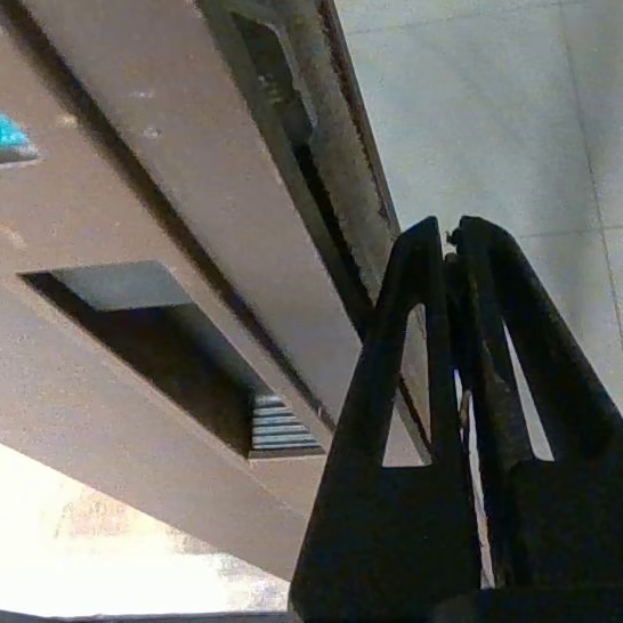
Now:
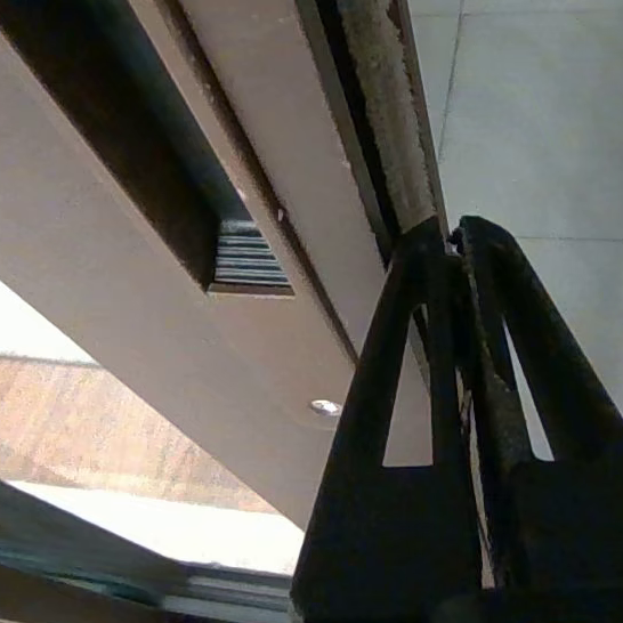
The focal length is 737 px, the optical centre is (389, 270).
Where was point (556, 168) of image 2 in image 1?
[395, 180]
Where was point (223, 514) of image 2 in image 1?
[104, 559]
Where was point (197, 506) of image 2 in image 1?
[80, 555]
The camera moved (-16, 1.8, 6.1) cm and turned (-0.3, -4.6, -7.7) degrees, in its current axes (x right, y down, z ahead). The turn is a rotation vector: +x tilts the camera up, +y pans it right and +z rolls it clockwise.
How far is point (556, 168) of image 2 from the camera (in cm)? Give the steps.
Match in image 1: (395, 180)
Lens distortion: small
Corrected for the turn = (395, 180) rotated by (0.3, 4.6, 7.7) degrees = (467, 181)
Disparity in x = 467 − 556 = -89 px
Pixels from centre = 467 − 389 = 78 px
Depth = (focal length × move right − pixels from centre × move ahead) ÷ disparity = (737 × (-16) − 78 × 6.1) ÷ (-89) = (-11792 − 475.8) ÷ (-89) = -12267.8 ÷ (-89) = 137.8 cm
